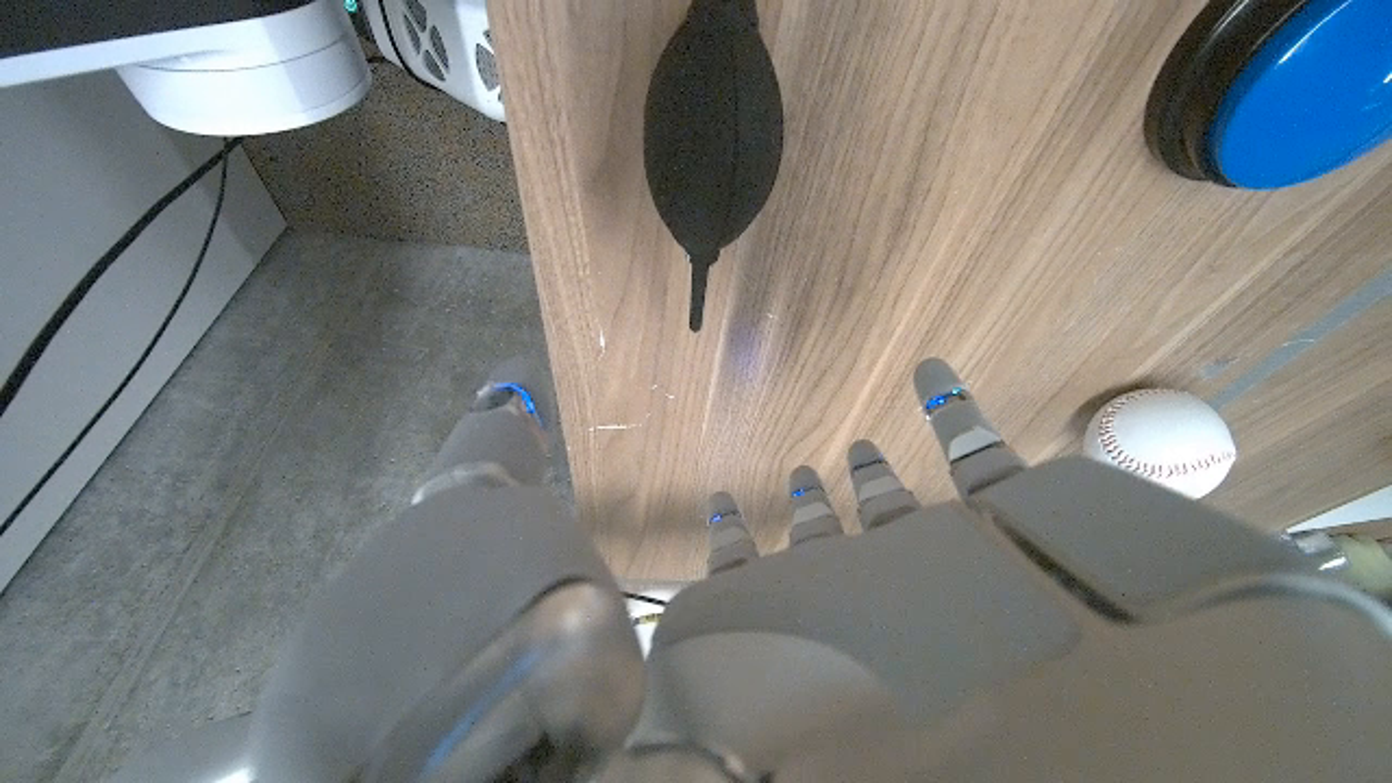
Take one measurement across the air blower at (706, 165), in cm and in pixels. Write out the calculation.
True size ≈ 5.2 cm
Edges: (644, 165), (779, 165)
Size in the image = 779 - 644 = 135 px
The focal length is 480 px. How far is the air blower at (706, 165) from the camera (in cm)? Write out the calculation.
Distance from the camera = focal length · true size / size in the image = 480 · 5.2 / 135 = 18.5 cm
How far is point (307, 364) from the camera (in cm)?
101.3
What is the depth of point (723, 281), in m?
0.266
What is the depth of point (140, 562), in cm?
76.5
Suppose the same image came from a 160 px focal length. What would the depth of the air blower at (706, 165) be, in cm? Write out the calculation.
Distance from the camera = focal length · true size / size in the image = 160 · 5.2 / 135 = 6.2 cm
